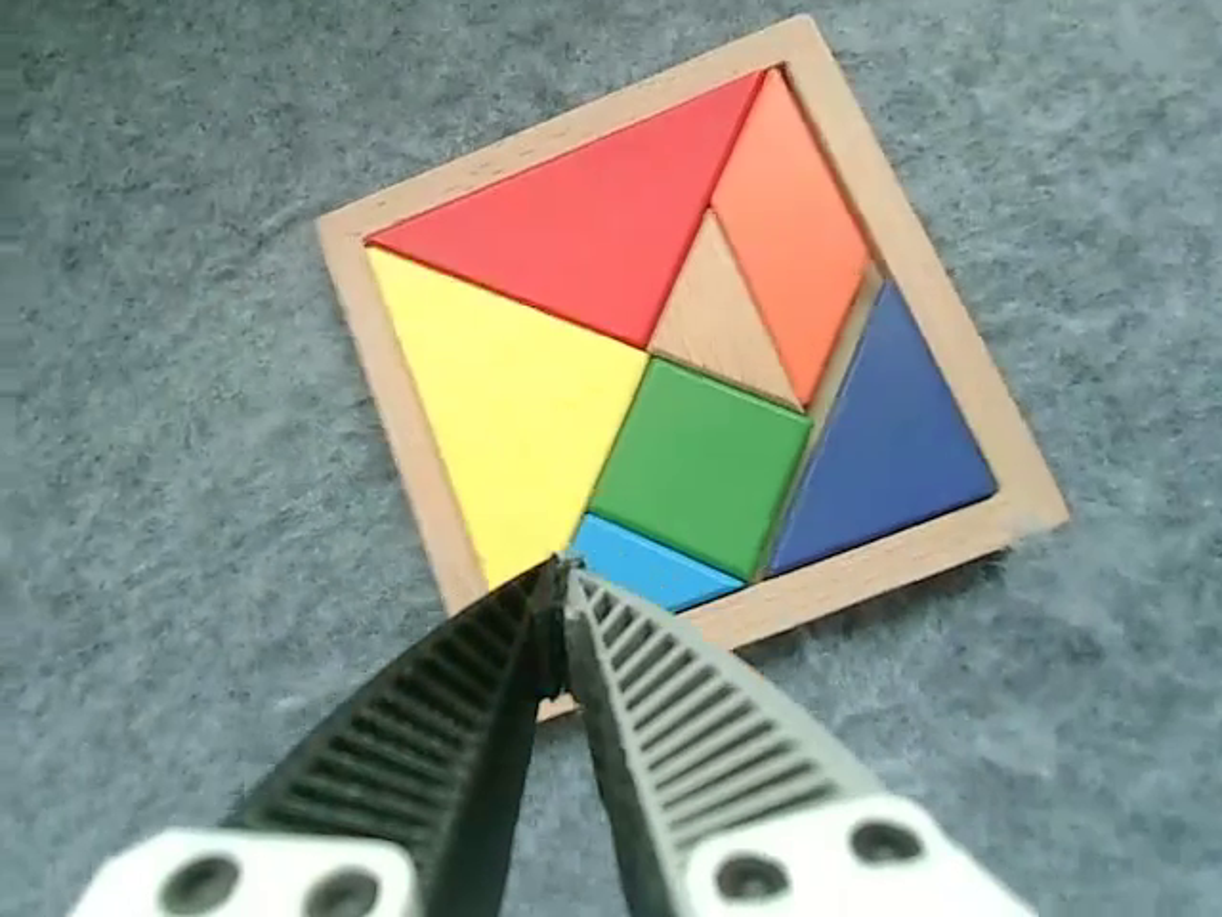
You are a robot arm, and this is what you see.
<question>If a horizontal line sweeps up the photo from its bottom edge, which would it touch first, the bare-wood triangle near (724, 316) or the green square?</question>
<answer>the green square</answer>
<question>If I tell a helper to swap the yellow triangle near (501, 402) with the orange parallelogram, in which direction would they carry the yellow triangle near (501, 402) across the image, left or right?</question>
<answer>right</answer>
<question>With y measured upward from the image's bottom edge, is the y of the red triangle near (594, 213) greater than the y of the green square?</question>
<answer>yes</answer>
<question>Leave the rightmost of the two items and take the other. Which one gets taken, the light blue triangle near (650, 566) or the dark blue triangle near (883, 449)?</question>
<answer>the light blue triangle</answer>
